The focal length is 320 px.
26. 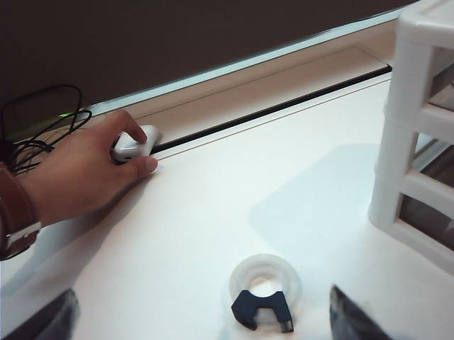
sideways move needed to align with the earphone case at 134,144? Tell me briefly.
Close to 10.4cm left.

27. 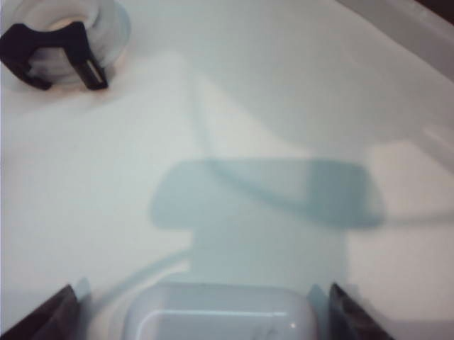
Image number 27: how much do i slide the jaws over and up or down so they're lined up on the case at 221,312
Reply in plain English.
Needs 0.6cm right and 0.0cm down to point at the case at 221,312.

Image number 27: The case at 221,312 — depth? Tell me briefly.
Maybe 9.1cm.

